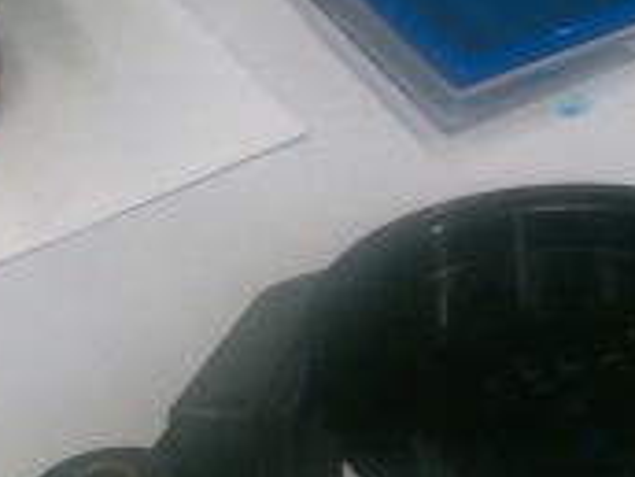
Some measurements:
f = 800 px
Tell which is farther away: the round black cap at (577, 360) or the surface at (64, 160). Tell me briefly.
That's the surface at (64, 160).
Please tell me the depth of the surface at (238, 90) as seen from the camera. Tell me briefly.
Its depth is about 0.207 metres.
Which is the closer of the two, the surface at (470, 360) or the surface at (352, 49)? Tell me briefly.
The surface at (470, 360) is nearer the lens.
